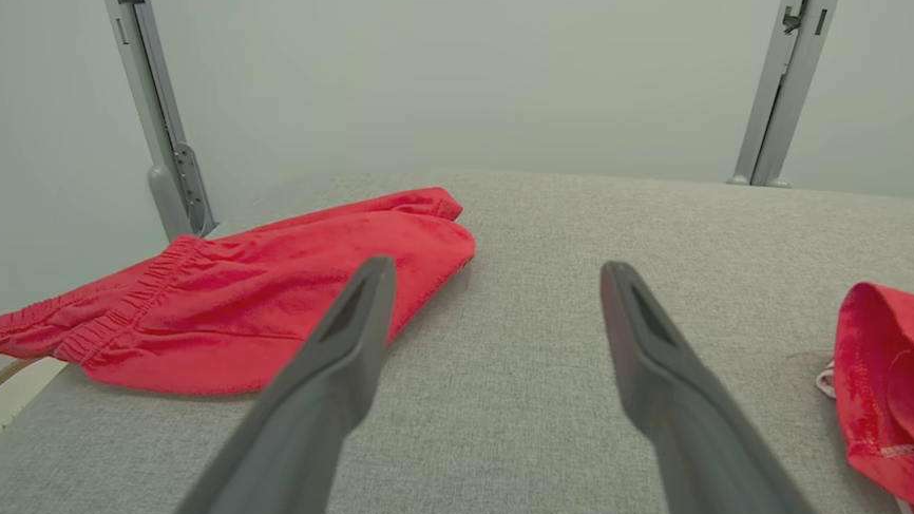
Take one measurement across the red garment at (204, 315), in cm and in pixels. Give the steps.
Actual size: about 27.9 cm
Opposite edges: (12, 355), (465, 263)
Size in pixels = sqrt((465 - 12)^2 + (355 - 263)^2) = 462 px
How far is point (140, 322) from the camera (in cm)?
28.6
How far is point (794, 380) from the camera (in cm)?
26.8
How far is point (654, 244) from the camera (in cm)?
38.2
